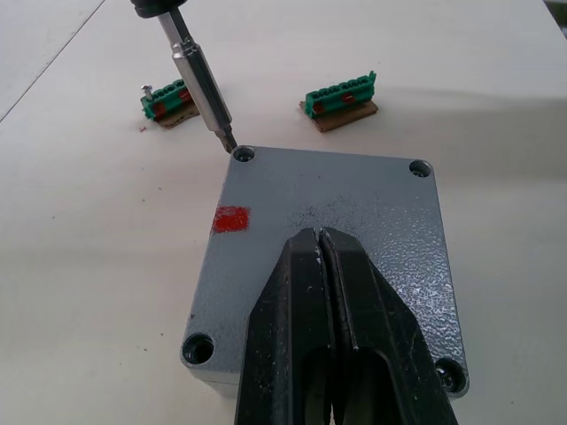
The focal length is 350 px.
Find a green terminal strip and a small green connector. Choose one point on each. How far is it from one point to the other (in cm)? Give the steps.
Green terminal strip: pixel (166, 101), depth: about 18.9 cm
Small green connector: pixel (353, 92), depth: about 19.4 cm
Offset across the image: about 10.3 cm
Depth offset = 19.4 - 18.9 = 0.5 cm
Distance = sqrt(offset across the image^2 + depth offset^2) = sqrt(10.3^2 + 0.5^2) = 10.3 cm
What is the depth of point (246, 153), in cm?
12.0
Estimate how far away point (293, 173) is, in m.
0.116
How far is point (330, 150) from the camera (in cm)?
18.7
